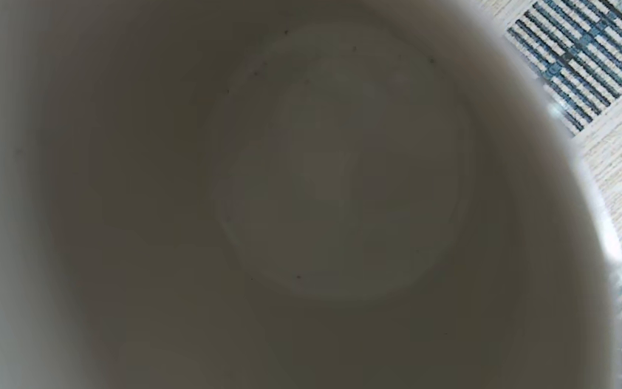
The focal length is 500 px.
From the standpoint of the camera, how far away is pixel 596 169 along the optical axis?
2.348 ft

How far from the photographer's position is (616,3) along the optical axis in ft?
2.378

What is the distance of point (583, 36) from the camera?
72.9 centimetres

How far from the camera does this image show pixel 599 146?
71.7 cm

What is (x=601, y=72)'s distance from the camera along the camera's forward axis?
722 mm

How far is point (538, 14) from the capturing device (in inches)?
29.16
